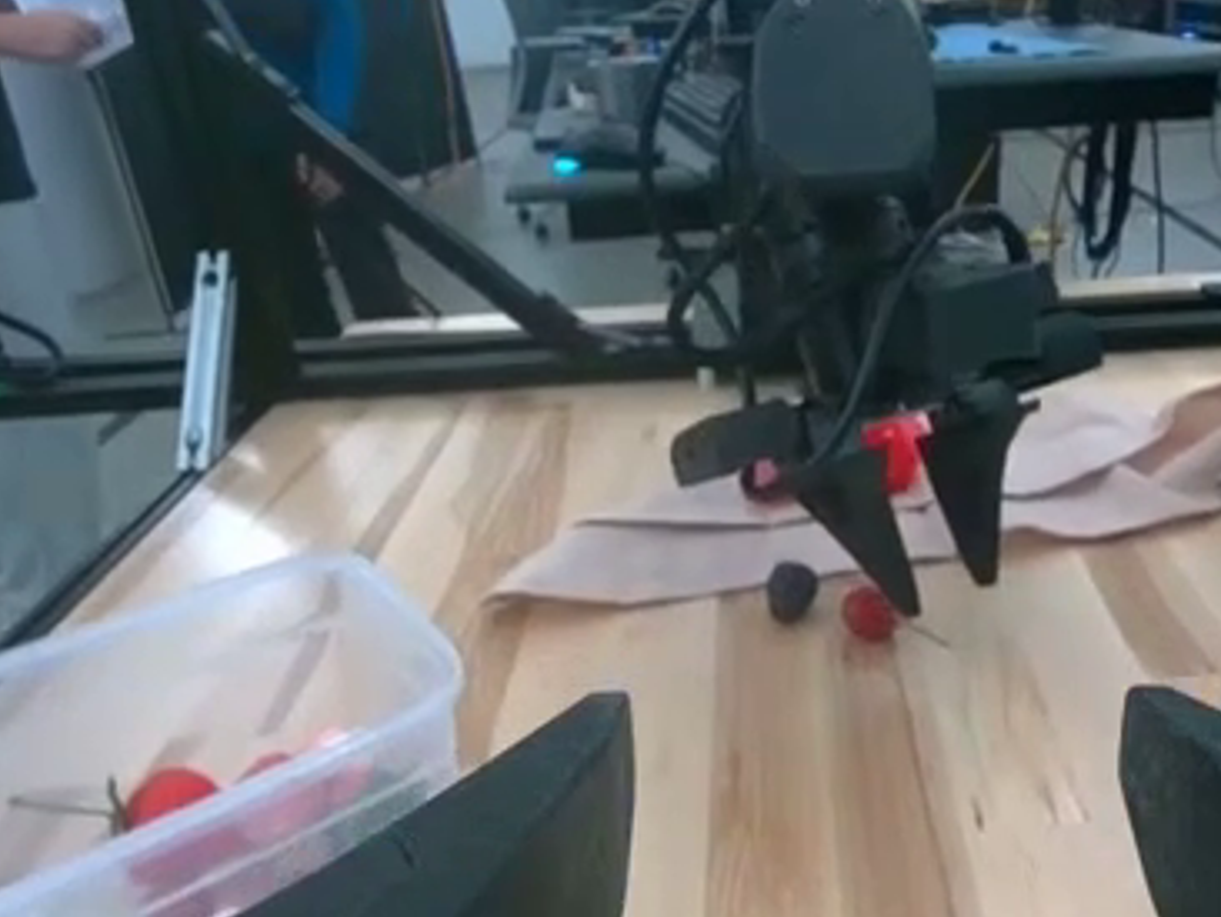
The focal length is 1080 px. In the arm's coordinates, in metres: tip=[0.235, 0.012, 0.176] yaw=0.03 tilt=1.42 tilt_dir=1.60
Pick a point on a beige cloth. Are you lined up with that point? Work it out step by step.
Beige cloth: at (675, 551)
Spot straight below the gripper: below the image
Error right in the image ≈ -0.065 m
Error up in the image ≈ 0.384 m
Image right, in the arm's axes = (cos(yaw), sin(yaw)) = (cos(0.03), sin(0.03)) = (1.000, 0.030)
Image up, in the arm's axes = (-sin(yaw), cos(yaw)) = (-0.030, 1.000)
Move = error right × image right + error up × image up = -0.065 × (1.000, 0.030) + 0.384 × (-0.030, 1.000) = (-0.077, 0.382) m
Target = tip + move = (0.235, 0.012) + (-0.077, 0.382) = (0.158, 0.394) m
Length of the move = √((-0.077)² + 0.382²) = 0.390 m
Lined up (within 0.02 m)? 0.390 ≥ 0.02, so no
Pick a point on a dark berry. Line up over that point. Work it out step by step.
Dark berry: at (792, 591)
Spot straight below the gripper: below the image
Error right in the image ≈ -0.006 m
Error up in the image ≈ 0.330 m
Image right, in the arm's axes = (cos(yaw), sin(yaw)) = (cos(0.03), sin(0.03)) = (1.000, 0.030)
Image up, in the arm's axes = (-sin(yaw), cos(yaw)) = (-0.030, 1.000)
Move = error right × image right + error up × image up = -0.006 × (1.000, 0.030) + 0.330 × (-0.030, 1.000) = (-0.016, 0.330) m
Target = tip + move = (0.235, 0.012) + (-0.016, 0.330) = (0.219, 0.342) m
Length of the move = √((-0.016)² + 0.330²) = 0.330 m
Lined up before the move (within 0.02 m)? 0.330 ≥ 0.02, so no
